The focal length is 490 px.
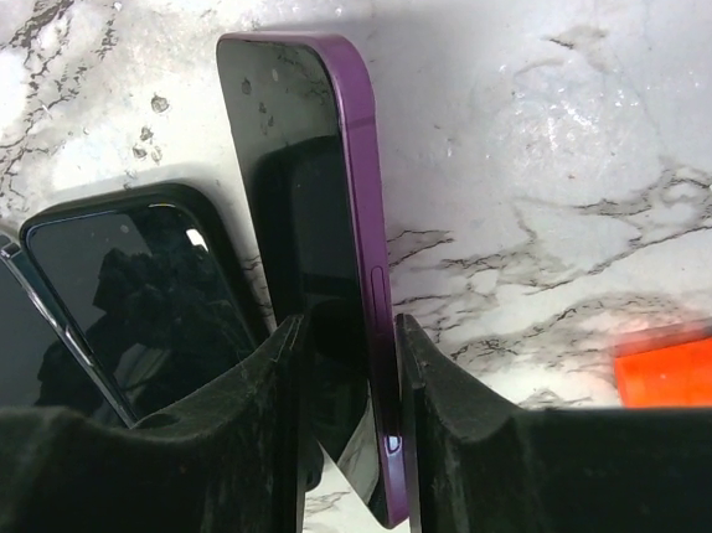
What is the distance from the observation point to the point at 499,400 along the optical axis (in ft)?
0.27

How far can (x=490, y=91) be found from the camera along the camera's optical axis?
0.14 m

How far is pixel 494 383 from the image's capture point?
0.619ft

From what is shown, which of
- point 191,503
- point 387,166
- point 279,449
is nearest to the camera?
point 191,503

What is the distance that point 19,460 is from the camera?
0.03m

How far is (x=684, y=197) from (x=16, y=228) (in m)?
0.23

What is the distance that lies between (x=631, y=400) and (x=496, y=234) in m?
0.07

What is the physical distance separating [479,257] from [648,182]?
55mm

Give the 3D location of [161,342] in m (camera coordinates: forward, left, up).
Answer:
(0.190, 0.075, -0.029)

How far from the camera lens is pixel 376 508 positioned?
152 millimetres

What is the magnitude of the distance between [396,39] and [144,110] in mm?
82

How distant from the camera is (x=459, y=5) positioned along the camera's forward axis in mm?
126

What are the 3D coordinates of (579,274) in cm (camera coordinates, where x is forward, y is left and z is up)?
(15.9, -7.5, -0.3)

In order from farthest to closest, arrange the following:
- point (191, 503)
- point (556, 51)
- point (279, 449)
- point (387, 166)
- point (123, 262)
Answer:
1. point (123, 262)
2. point (387, 166)
3. point (556, 51)
4. point (279, 449)
5. point (191, 503)

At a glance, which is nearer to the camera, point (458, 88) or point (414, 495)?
point (414, 495)

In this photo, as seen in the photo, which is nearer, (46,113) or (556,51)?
(556,51)

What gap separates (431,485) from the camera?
7.2 cm

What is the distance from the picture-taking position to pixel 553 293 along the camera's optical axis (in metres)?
0.16

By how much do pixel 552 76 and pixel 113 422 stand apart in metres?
0.22

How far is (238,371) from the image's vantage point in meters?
0.10

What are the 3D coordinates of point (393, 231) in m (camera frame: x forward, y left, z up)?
(0.162, -0.013, 0.012)

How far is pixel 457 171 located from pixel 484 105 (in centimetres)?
2.1

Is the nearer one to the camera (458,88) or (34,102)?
(458,88)
